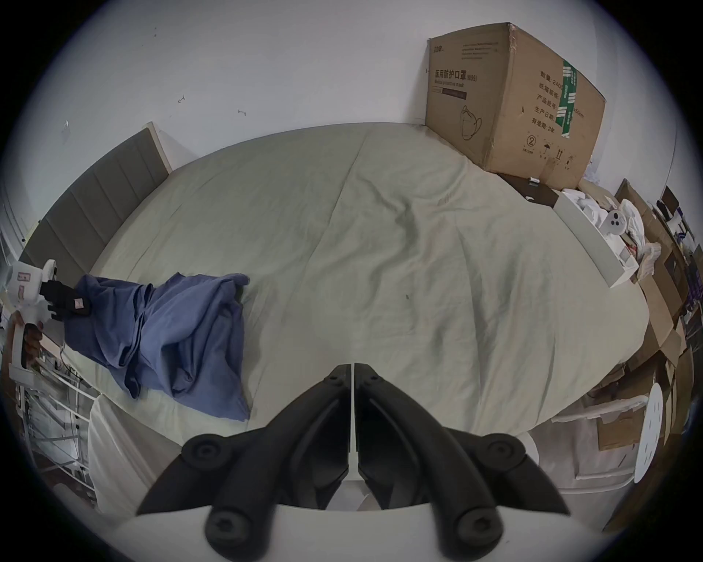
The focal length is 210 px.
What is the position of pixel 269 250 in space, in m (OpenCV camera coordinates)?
(-0.126, -0.049, 0.304)

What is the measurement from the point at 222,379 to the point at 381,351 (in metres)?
0.17

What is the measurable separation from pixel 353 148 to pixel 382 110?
20.55 inches

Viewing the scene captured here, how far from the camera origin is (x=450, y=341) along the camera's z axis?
20.5 cm

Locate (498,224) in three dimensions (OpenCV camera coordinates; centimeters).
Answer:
(28.1, -10.9, 32.3)

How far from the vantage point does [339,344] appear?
0.698ft

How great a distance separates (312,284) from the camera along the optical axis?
0.855ft

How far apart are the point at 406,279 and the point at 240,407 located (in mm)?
241

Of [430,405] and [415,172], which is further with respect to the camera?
[415,172]

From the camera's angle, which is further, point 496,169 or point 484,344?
point 496,169

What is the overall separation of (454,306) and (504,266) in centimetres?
12.6

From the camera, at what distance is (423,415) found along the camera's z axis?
6.2 cm

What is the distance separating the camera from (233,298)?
0.24 metres

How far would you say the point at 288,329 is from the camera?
0.738 ft

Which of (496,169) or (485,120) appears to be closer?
(485,120)

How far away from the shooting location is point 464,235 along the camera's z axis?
302 mm

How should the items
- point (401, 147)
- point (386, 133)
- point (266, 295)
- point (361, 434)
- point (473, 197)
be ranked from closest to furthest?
point (361, 434) < point (266, 295) < point (473, 197) < point (401, 147) < point (386, 133)

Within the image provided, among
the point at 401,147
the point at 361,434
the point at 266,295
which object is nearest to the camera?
the point at 361,434

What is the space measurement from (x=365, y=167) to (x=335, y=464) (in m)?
0.54

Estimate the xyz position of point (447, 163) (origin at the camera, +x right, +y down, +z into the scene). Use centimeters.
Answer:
(27.3, -33.6, 48.9)

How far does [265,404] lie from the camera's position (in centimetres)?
17.6

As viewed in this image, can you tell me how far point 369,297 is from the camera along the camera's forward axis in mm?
245

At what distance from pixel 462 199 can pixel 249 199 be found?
46.0cm
